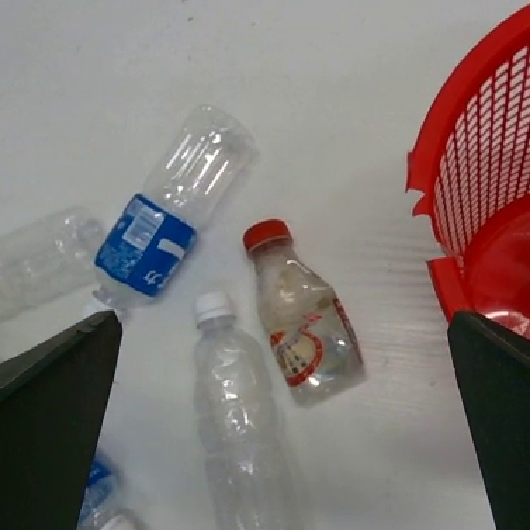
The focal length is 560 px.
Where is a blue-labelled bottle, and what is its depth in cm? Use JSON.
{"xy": [144, 250], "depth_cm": 44.1}
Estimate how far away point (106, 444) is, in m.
0.460
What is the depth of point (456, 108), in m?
0.252
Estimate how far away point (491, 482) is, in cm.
12.0
